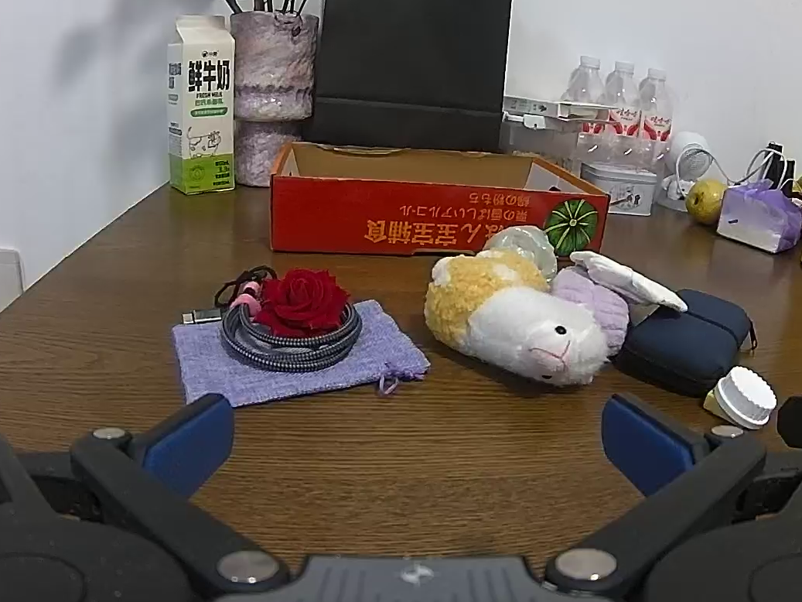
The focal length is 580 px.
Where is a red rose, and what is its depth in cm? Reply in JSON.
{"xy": [302, 300], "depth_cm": 34.8}
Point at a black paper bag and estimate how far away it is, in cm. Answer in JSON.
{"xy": [417, 49], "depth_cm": 73.4}
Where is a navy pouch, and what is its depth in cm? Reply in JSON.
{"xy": [684, 339], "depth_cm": 34.5}
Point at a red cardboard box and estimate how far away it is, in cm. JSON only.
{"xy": [421, 220], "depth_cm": 52.5}
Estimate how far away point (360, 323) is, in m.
0.364
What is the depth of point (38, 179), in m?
0.830
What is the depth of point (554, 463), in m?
0.264
